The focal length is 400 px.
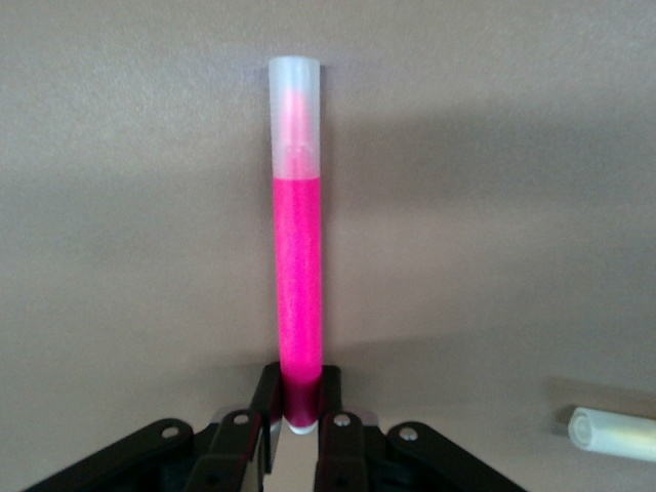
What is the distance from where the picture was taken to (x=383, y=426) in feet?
0.534

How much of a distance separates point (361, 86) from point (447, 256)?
0.065 meters

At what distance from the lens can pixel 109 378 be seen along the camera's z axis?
161 millimetres

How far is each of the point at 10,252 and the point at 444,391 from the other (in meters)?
0.174

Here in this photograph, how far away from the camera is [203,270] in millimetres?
146

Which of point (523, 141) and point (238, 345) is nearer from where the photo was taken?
point (523, 141)

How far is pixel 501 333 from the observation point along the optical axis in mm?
148

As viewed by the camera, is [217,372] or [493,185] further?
[217,372]

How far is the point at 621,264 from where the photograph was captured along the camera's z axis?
139mm

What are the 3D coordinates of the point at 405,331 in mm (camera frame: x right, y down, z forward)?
(28, 32, 150)

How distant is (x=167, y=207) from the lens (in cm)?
13.9

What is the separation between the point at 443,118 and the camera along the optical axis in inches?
5.02

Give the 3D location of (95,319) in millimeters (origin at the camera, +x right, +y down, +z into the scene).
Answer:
(-91, 28, 153)

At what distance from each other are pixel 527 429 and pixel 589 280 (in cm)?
6.7

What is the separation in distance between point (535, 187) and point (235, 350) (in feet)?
0.407

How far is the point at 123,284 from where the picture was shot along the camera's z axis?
14.9cm
